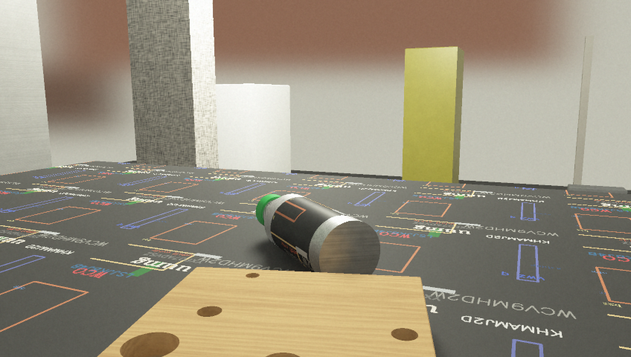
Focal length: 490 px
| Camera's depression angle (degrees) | 9 |
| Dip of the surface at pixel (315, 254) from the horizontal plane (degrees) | 86 |
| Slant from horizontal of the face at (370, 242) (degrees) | 90 |
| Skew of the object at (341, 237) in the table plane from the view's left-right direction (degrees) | 64 |
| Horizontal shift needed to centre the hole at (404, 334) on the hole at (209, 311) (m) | 0.09 |
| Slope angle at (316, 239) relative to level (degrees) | 63 |
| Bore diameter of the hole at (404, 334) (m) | 0.01 |
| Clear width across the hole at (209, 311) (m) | 0.01 |
